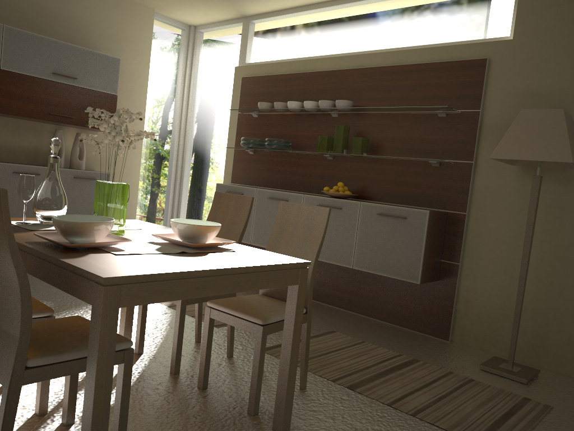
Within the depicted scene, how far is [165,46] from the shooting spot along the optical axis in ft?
20.4

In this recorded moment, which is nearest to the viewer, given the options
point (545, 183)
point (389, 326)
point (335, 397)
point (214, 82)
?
point (335, 397)

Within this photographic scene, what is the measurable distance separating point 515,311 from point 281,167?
2.70m

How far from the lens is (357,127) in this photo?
4.61 metres

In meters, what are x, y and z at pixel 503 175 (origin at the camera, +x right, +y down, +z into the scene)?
(1.65, -0.30, 3.79)

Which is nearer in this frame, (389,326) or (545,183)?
(545,183)

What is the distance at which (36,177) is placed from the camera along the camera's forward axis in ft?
15.8

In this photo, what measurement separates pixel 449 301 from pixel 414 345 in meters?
0.50

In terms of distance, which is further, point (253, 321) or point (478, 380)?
point (478, 380)

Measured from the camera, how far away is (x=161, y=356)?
301 cm

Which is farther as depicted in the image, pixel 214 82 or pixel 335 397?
pixel 214 82

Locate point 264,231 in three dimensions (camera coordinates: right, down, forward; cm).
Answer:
(-22, 16, 489)

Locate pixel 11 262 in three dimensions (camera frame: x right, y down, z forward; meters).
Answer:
(-0.85, 0.15, 1.53)

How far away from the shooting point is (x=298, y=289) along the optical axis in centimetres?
220

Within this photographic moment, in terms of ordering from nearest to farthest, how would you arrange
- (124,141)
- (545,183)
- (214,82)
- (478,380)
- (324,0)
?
(124,141)
(478,380)
(545,183)
(324,0)
(214,82)

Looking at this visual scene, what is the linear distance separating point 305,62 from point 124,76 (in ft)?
7.11

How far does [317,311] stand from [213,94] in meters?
3.16

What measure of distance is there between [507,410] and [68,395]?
7.49ft

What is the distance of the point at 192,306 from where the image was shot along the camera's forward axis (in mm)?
4205

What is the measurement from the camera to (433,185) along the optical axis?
13.5ft

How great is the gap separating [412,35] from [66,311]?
145 inches

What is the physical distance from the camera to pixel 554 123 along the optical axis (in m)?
3.14

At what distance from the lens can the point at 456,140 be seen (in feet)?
13.1
